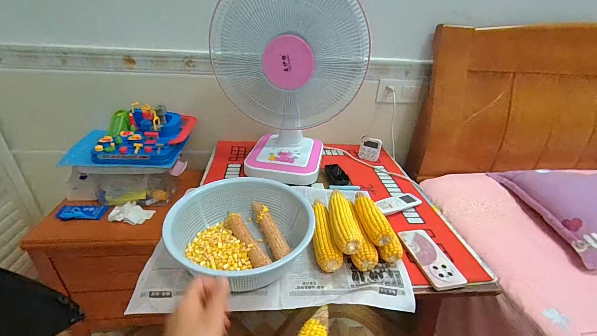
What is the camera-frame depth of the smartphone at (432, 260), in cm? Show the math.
Opposite edges: (406, 230), (454, 288)
Real size across the line of sight ≈ 16.9 cm
Apparent size = √((454 − 406)² + (288 − 230)²) = 75 px
Focal length ≈ 270 px
Distance from the camera = focal length × real size / apparent size = 270 × 16.9 / 75 = 60.8 cm
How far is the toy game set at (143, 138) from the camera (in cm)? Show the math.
Opposite edges: (91, 159), (196, 120)
Real size across the line of sight ≈ 36.6 cm
Apparent size = √((196 − 91)² + (159 − 120)²) = 112 px
Distance from the camera = focal length × real size / apparent size = 270 × 36.6 / 112 = 88.2 cm
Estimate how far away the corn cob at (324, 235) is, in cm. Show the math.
Opposite edges: (313, 204), (336, 271)
Real size across the line of sight ≈ 16.5 cm
Apparent size = √((336 − 313)² + (271 − 204)²) = 71 px
Distance from the camera = focal length × real size / apparent size = 270 × 16.5 / 71 = 62.7 cm
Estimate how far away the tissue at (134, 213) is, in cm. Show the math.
Opposite edges: (112, 210), (152, 216)
Real size across the line of sight ≈ 12.8 cm
Apparent size = √((152 − 112)² + (216 − 210)²) = 40 px
Distance from the camera = focal length × real size / apparent size = 270 × 12.8 / 40 = 86.4 cm
